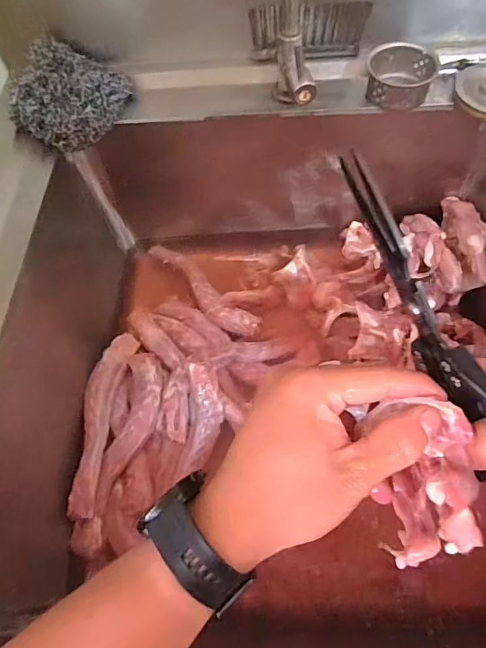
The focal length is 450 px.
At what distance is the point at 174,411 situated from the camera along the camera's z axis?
0.54 meters

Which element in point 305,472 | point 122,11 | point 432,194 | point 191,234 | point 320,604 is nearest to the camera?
point 305,472

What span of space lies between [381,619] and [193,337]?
0.38 meters

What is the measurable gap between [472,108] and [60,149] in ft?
1.48

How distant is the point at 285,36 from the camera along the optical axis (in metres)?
0.43

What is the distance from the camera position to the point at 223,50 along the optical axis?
0.53 metres

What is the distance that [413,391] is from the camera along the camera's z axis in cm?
24.4

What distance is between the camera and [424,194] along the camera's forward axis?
2.072 feet

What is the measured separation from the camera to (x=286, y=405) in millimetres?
231

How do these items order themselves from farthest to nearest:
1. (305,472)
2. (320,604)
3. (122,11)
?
(122,11)
(320,604)
(305,472)

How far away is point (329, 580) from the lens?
46.2 centimetres

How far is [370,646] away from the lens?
1.454 feet

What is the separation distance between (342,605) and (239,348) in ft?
1.00

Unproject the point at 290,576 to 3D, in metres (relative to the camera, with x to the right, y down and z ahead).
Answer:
(0.050, 0.263, 0.466)

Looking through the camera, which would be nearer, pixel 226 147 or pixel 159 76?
pixel 159 76

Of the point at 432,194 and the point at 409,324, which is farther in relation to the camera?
the point at 432,194

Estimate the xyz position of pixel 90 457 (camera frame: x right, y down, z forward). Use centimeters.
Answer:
(-17.0, 14.9, 50.7)

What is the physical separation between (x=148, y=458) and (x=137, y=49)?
1.614 ft

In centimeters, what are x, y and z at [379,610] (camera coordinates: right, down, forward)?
(13.9, 29.0, 45.0)

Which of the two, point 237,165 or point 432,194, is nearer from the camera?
point 432,194

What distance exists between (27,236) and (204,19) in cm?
32.2

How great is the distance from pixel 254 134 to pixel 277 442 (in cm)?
59.6

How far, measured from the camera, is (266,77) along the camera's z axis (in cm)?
53.1
